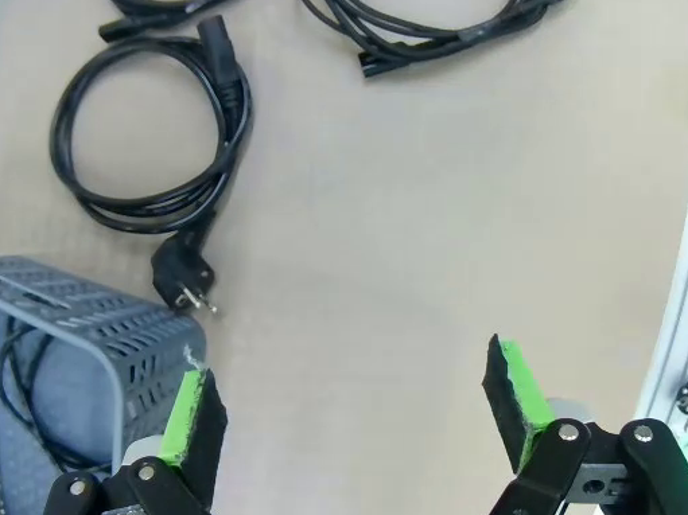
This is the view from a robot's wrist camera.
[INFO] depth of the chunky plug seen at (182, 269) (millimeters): 296
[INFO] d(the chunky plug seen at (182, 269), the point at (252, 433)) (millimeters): 126
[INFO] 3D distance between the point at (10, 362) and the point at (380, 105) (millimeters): 358
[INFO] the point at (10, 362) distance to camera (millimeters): 337
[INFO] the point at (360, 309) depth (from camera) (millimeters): 312
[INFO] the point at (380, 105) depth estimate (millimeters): 302
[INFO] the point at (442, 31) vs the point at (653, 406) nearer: point at (442, 31)
